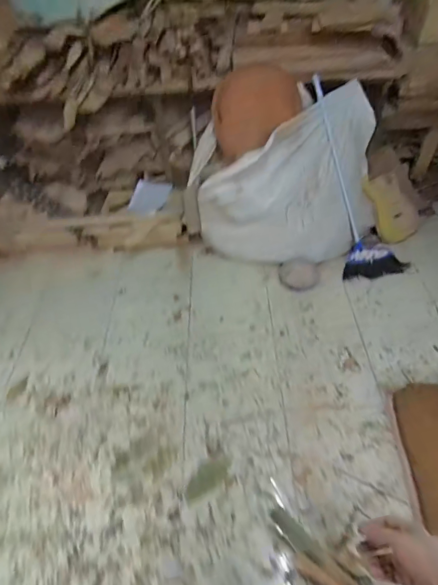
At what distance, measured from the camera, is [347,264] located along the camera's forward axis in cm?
187.8

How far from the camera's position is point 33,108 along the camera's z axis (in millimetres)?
1909

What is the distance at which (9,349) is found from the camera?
1.74 m

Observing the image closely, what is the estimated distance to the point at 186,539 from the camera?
47.75 inches

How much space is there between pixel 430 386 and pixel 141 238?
4.987ft

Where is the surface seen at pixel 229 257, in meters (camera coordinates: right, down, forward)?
(0.053, -0.178, 1.939)

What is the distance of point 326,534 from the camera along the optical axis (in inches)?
46.60

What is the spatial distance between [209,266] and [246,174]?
0.52 m

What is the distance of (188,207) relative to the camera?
5.445 ft

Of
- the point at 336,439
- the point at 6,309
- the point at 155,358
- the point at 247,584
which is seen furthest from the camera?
the point at 6,309

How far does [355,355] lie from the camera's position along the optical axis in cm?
163.3

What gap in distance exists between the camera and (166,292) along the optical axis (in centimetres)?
193.5

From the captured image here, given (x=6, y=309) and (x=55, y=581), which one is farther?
(x=6, y=309)

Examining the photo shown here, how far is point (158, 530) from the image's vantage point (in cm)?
122.9

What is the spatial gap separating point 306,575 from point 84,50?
2133mm

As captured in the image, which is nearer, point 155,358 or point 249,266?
point 155,358

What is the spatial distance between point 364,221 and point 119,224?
1309 millimetres

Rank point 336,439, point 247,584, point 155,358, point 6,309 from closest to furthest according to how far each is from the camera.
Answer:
1. point 247,584
2. point 336,439
3. point 155,358
4. point 6,309

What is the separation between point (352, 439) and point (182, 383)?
0.69 m

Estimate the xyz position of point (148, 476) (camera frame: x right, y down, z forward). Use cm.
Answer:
(-25.1, 65.3, 134.2)

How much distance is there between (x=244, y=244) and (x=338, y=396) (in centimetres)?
81.6

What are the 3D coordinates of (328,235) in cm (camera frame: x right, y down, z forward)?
(52.9, -27.7, 182.8)

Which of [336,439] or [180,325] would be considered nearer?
[336,439]
